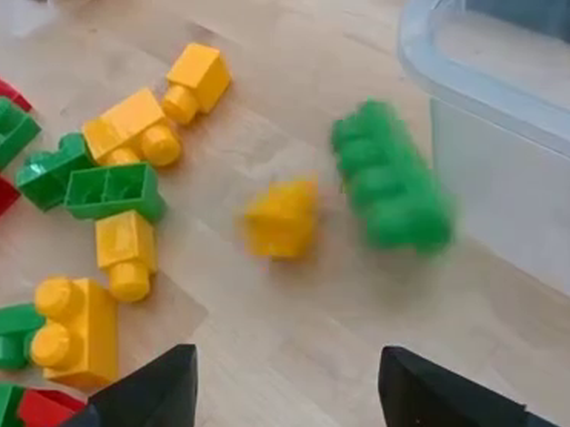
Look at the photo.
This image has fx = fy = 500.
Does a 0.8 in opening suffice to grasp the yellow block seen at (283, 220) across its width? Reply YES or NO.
NO.
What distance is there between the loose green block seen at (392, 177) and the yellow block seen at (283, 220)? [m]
0.066 m.
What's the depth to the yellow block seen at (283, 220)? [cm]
29.6 cm.
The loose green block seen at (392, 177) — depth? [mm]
278 mm.
